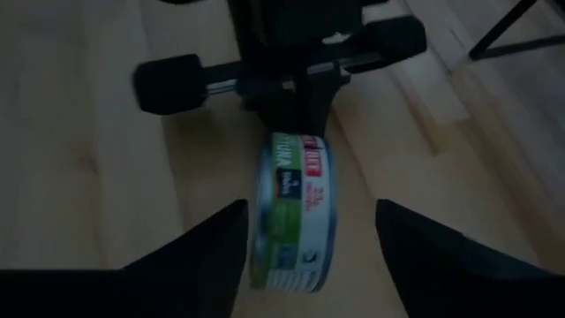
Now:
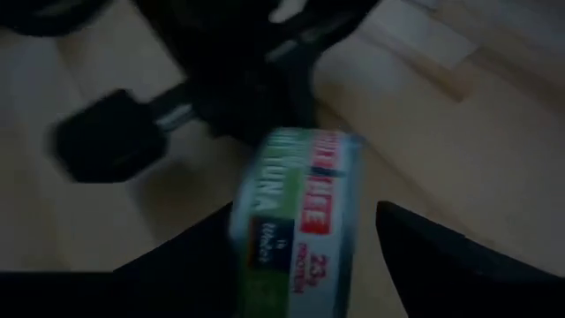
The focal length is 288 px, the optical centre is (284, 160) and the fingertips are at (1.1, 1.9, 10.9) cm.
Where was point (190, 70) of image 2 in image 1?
[245, 57]
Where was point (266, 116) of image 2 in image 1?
[287, 110]
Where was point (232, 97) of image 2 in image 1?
[268, 89]
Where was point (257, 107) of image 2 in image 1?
[283, 102]
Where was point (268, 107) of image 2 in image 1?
[291, 105]
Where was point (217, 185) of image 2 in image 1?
[230, 143]
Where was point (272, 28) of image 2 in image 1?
[320, 49]
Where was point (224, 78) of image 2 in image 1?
[267, 72]
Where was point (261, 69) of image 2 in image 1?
[297, 76]
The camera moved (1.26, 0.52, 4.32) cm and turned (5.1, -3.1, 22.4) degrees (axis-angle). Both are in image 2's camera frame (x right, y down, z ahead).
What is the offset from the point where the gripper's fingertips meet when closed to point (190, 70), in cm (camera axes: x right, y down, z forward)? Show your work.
In image 1: (245, 57)
Lens distortion: small
With the camera's turn undone = (245, 57) rotated by (-5.1, 3.1, -22.4) degrees = (231, 104)
Disparity in x = 231 - 190 = 41 px
Pixels from centre = 231 - 284 = -53 px
Depth = (focal length · move right - pixels from centre · move ahead) / disparity = (288 · 1.26 - (-53) · 4.32) / 41 = (362.88 - (-228.96)) / 41 = 591.84 / 41 = 14.4 cm
Right of the camera = (x - centre x) · depth / focal length = (190 - 284) · 14.4 / 288 = -4.7 cm
Down from the camera = (y - centre y) · depth / focal length = (70 - 160) · 14.4 / 288 = -4.5 cm
Offset = (right, down, depth) - fingertips = (-4.7, -4.5, 14.4) - (1.1, 1.9, 10.9) = (-5.8, -6.4, 3.5) cm
Between the fingers? no
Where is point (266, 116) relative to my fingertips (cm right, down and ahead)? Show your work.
In image 1: (287, 110)
Lens distortion: small
With the camera's turn undone = (287, 110) rotated by (-5.1, 3.1, -22.4) degrees = (288, 135)
Disparity in x = 288 - 266 = 22 px
Pixels from centre = 288 - 284 = 4 px
Depth = (focal length · move right - pixels from centre · move ahead) / disparity = (288 · 1.26 - 4 · 4.32) / 22 = (362.88 - 17.28) / 22 = 345.6 / 22 = 15.7 cm
Right of the camera = (x - centre x) · depth / focal length = (266 - 284) · 15.7 / 288 = -1.0 cm
Down from the camera = (y - centre y) · depth / focal length = (116 - 160) · 15.7 / 288 = -2.4 cm
Offset = (right, down, depth) - fingertips = (-1.0, -2.4, 15.7) - (1.1, 1.9, 10.9) = (-2.1, -4.3, 4.8) cm
Between the fingers? no
